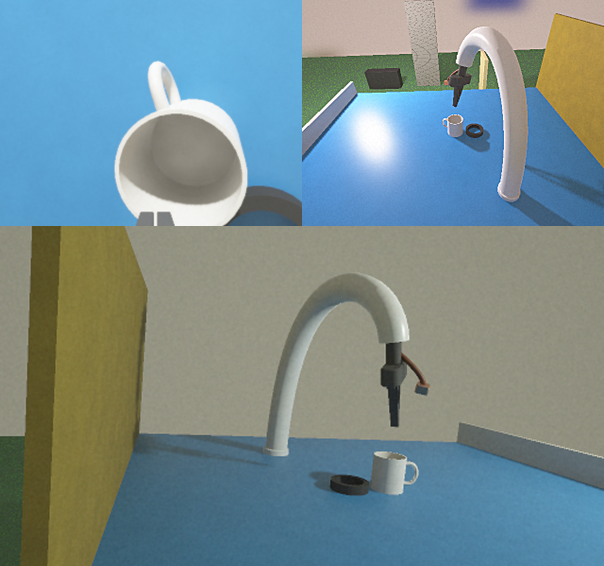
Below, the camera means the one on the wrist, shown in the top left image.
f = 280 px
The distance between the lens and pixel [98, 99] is 12 inches.
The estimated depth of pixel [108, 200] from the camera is 12 inches.
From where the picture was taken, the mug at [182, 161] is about 11 inches away.
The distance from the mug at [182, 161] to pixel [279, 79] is 5 inches.
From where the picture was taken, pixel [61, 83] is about 12 inches away.
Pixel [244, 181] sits 7 inches from the camera.
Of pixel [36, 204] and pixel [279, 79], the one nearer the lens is pixel [279, 79].
